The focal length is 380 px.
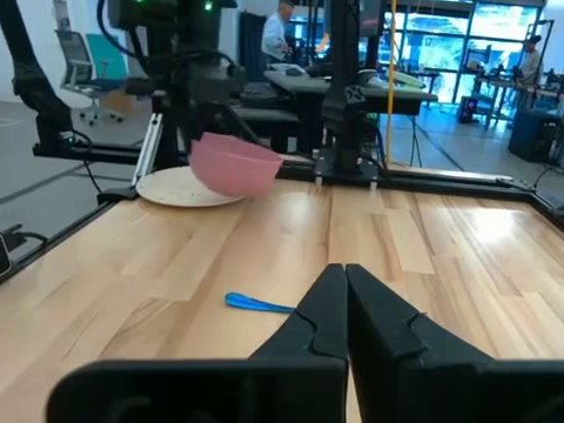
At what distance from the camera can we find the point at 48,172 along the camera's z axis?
3.29 metres

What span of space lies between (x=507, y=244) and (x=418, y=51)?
16.788 feet

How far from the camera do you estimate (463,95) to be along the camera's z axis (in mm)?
5209

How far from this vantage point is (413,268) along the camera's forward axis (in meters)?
0.48

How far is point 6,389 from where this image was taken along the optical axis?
298 mm

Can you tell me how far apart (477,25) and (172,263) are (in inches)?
222.23

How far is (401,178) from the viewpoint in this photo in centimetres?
78.5

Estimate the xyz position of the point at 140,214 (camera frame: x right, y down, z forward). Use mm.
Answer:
(-210, 5, 588)

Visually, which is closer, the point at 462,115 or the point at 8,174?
the point at 8,174

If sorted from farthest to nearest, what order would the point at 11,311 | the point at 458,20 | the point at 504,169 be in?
the point at 458,20 > the point at 504,169 > the point at 11,311

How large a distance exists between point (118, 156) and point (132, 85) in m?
0.36

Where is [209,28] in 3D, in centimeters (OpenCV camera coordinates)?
(-9.2, -23.5, 49.9)

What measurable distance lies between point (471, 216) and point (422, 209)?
0.287ft

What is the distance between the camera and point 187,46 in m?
0.50

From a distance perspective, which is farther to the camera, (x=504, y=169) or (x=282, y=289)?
(x=504, y=169)

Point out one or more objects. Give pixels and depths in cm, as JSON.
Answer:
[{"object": "fork", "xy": [254, 302], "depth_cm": 40.2}, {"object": "round off-white plate", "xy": [181, 187], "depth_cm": 68.0}]

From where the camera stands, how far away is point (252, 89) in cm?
129.0

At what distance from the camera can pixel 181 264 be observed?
0.47 m
